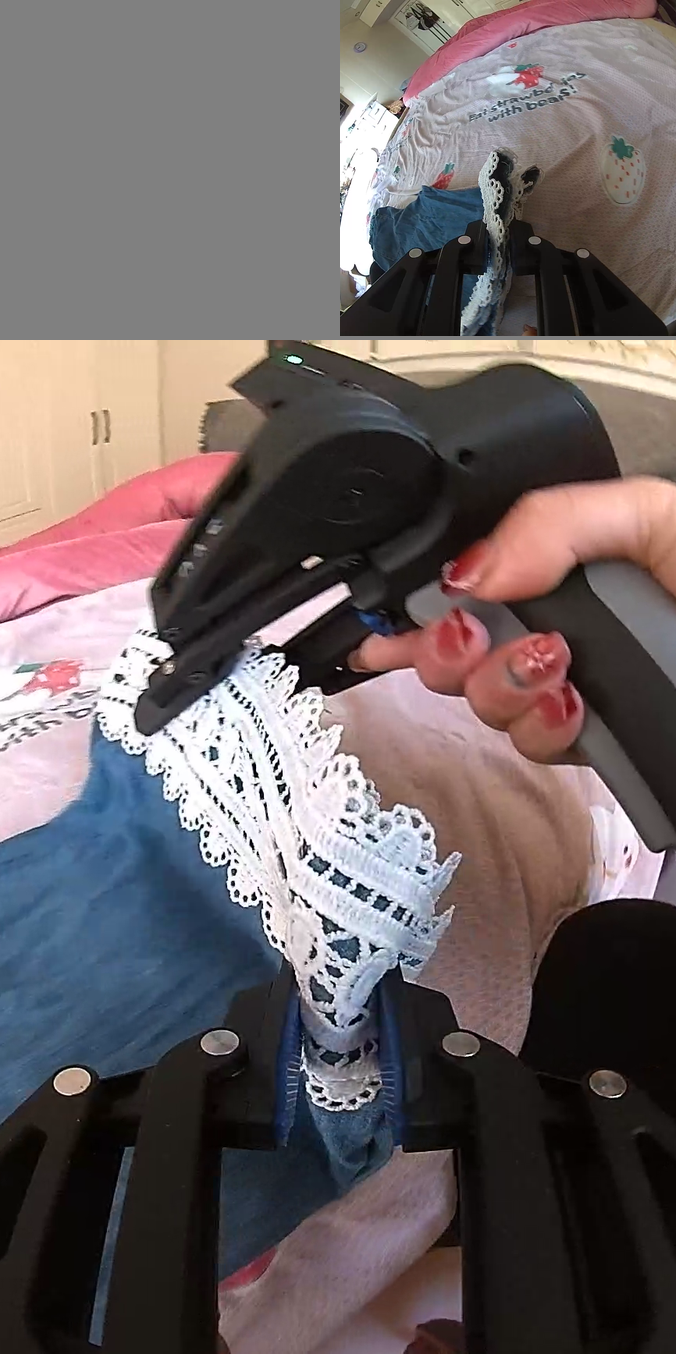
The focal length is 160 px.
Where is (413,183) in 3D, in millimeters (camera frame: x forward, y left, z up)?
(357, 244, -39)

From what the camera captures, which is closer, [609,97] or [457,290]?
[457,290]

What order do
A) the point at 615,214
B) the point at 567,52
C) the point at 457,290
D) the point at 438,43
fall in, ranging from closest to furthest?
the point at 457,290, the point at 615,214, the point at 567,52, the point at 438,43

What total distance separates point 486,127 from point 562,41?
311mm

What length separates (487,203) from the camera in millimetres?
103

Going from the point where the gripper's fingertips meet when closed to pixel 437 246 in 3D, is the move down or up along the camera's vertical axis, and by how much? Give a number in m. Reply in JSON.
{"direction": "down", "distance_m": 0.081}

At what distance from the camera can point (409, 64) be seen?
6.603 feet

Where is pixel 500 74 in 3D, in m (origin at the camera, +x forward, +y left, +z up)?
(0.344, 0.017, 0.231)

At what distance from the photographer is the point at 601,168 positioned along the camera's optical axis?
13.7 cm

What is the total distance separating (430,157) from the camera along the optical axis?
358 millimetres

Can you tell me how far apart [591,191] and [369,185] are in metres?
1.684

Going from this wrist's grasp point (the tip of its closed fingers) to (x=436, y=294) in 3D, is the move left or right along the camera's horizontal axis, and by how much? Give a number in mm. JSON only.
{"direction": "left", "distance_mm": 20}

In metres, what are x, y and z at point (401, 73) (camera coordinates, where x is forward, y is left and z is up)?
(1.858, 1.760, 1.617)

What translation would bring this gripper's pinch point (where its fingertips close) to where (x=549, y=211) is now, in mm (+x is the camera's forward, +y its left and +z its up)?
(27, -50, -7)

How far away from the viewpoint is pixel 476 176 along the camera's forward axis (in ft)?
0.811

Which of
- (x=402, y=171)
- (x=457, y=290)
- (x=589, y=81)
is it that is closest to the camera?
(x=457, y=290)

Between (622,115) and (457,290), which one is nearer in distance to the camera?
(457,290)

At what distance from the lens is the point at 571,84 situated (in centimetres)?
21.5

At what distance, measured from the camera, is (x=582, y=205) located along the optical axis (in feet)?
0.446

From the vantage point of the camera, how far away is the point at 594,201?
13.0cm

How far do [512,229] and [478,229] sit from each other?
0.068ft

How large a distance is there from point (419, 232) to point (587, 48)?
0.501m

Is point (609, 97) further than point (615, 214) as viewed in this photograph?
Yes

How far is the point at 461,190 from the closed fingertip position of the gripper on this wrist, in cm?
11.0

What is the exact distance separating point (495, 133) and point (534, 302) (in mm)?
249

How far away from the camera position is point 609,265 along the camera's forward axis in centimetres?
9.6

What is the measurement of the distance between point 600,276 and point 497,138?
0.779 feet
